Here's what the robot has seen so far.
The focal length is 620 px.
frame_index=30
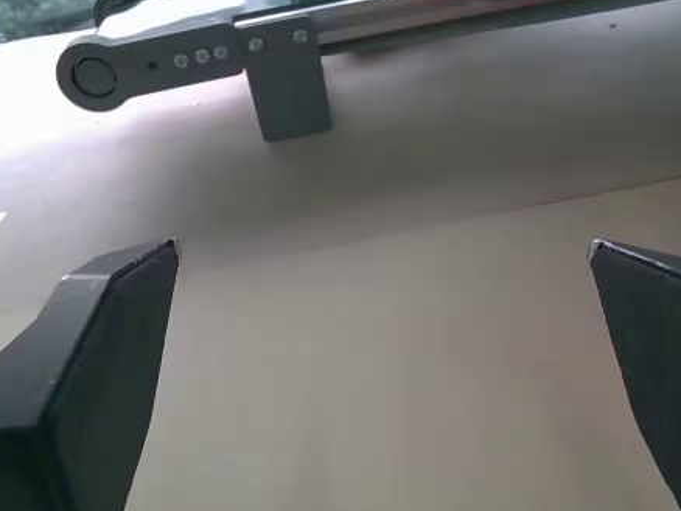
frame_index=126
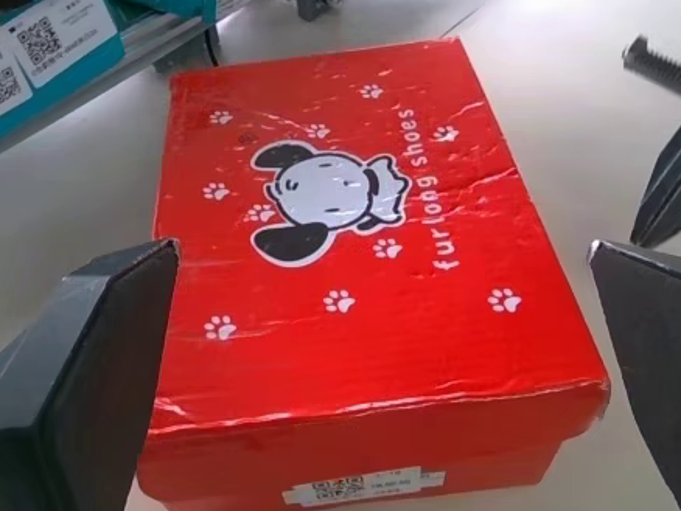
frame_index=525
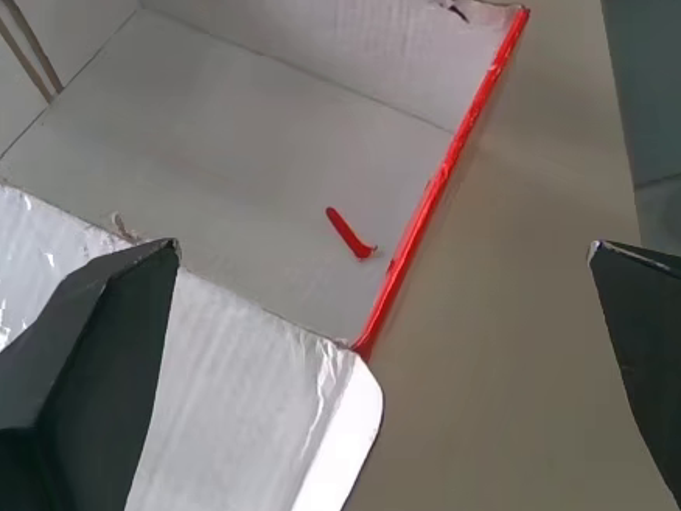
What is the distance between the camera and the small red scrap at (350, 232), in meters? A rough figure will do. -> 0.26 metres
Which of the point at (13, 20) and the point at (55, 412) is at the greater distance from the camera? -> the point at (13, 20)
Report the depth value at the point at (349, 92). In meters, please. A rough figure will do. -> 0.29 metres
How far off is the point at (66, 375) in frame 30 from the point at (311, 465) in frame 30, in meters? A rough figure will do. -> 0.13 metres
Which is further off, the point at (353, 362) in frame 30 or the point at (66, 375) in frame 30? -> the point at (353, 362) in frame 30
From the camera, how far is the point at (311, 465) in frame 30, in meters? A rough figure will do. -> 0.18 metres
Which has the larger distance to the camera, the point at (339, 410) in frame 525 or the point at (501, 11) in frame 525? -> the point at (501, 11) in frame 525
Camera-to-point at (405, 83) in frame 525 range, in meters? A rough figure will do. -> 0.27 metres
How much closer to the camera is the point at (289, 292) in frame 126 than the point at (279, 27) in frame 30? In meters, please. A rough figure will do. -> 0.06 metres
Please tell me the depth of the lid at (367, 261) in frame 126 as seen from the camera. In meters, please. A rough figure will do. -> 0.23 metres
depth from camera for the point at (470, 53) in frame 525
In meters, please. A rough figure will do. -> 0.24 metres
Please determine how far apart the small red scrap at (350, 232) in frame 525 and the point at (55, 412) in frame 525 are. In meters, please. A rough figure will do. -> 0.20 metres
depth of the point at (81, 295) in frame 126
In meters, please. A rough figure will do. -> 0.08 metres
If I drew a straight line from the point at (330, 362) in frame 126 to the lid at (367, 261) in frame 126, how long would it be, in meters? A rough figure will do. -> 0.04 metres
